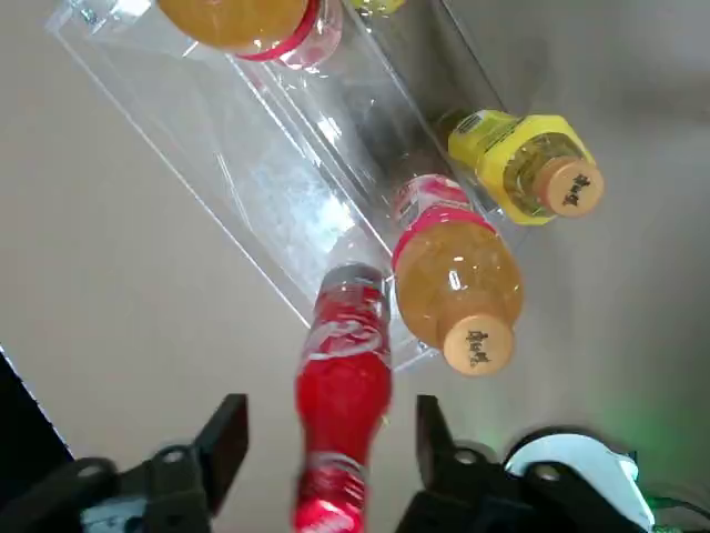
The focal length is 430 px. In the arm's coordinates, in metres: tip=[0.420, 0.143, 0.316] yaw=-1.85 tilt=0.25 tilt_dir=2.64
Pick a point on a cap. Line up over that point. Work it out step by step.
Cap: at (568, 183)
Where the gripper would land: (359, 270)
Gap right in the image ≈ 0.110 m
Gap up in the image ≈ 0.066 m
Image right, in the arm's axes = (cos(yaw), sin(yaw)) = (cos(-1.85), sin(-1.85)) = (-0.276, -0.961)
Image up, in the arm's axes = (-sin(yaw), cos(yaw)) = (0.961, -0.276)
Move = gap right * image right + gap up * image up = 0.110 * (-0.276, -0.961) + 0.066 * (0.961, -0.276) = (0.033, -0.124) m
Goal = tip + move = (0.420, 0.143) + (0.033, -0.124) = (0.453, 0.019) m
Length of the move = sqrt(0.033^2 + (-0.124)^2) = 0.128 m
Lined up already (within 0.02 m)? 0.128 >= 0.02, so no
